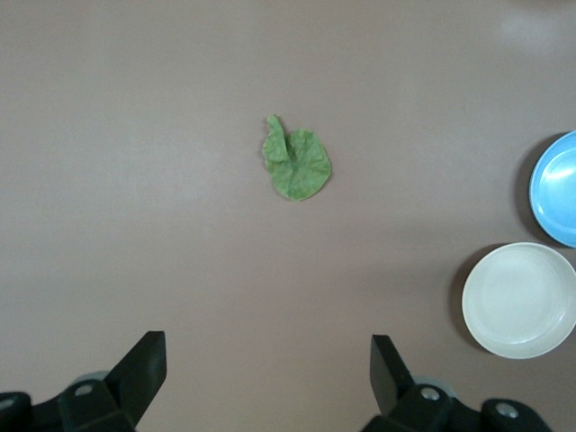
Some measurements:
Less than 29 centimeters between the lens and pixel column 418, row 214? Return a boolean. false
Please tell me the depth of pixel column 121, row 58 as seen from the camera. 57.8 centimeters
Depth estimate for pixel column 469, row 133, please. 58.4 centimeters
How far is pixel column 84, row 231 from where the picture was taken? 60.1 centimeters
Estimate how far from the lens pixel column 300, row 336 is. 61.3 centimeters
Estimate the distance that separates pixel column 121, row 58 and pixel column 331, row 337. 59.6 centimeters
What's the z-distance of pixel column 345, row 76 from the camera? 57.8 centimeters
